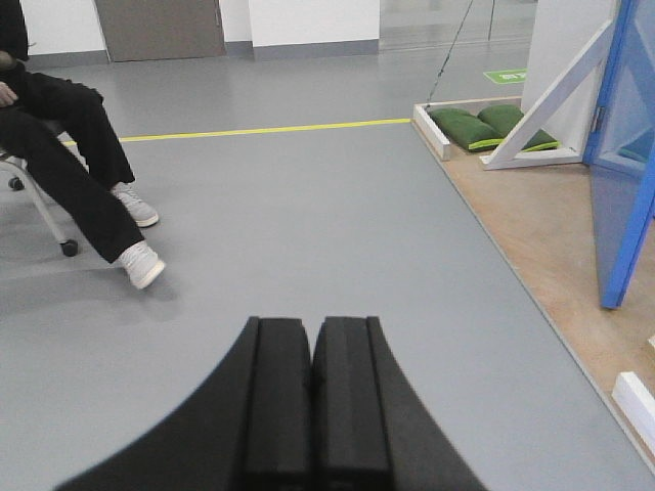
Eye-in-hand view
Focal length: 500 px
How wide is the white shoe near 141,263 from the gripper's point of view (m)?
0.099

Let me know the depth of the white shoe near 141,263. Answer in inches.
59.2

